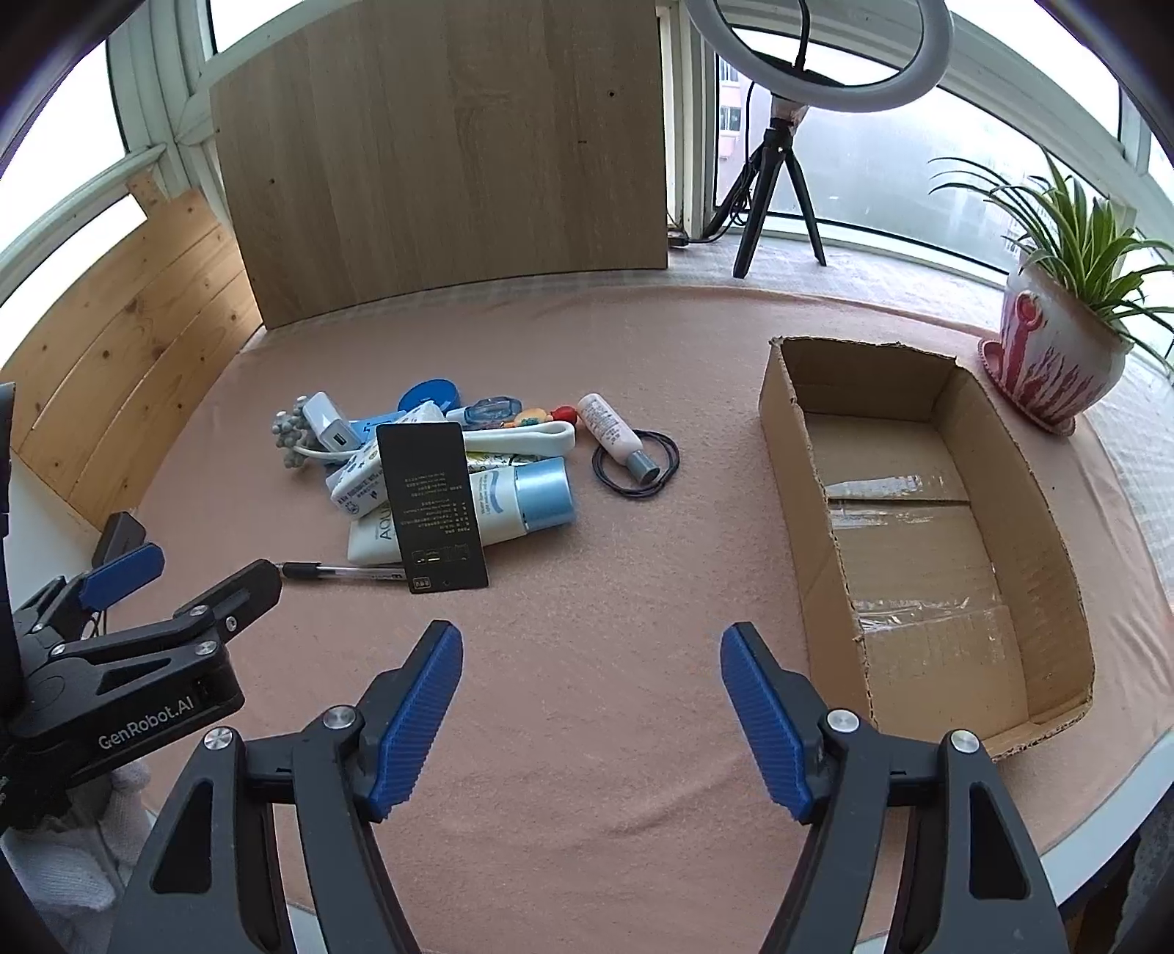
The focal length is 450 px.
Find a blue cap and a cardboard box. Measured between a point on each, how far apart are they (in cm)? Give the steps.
Blue cap: pixel (544, 488), depth ≈ 24.5 cm
Cardboard box: pixel (943, 614), depth ≈ 20.1 cm
Offset across the image ≈ 24.4 cm
Depth offset = 24.5 - 20.1 = 4.4 cm
Total distance = sqrt(offset across the image^2 + depth offset^2) = sqrt(24.4^2 + 4.4^2) = 24.8 cm
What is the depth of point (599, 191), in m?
0.381
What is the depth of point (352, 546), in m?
0.249
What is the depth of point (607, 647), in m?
0.221
